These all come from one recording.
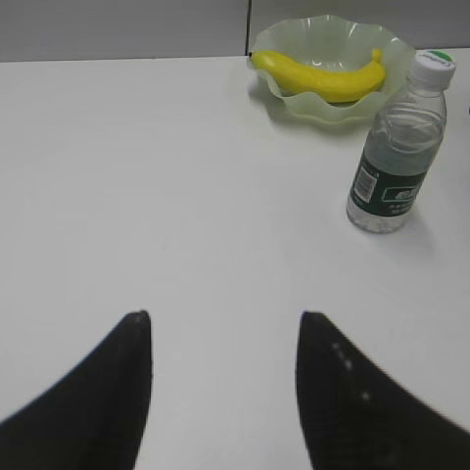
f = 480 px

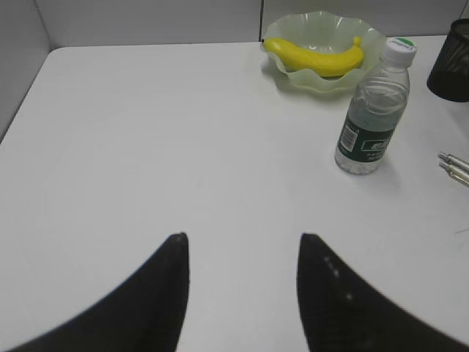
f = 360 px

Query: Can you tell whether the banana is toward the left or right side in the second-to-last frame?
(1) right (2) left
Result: (1) right
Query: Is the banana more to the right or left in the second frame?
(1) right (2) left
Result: (1) right
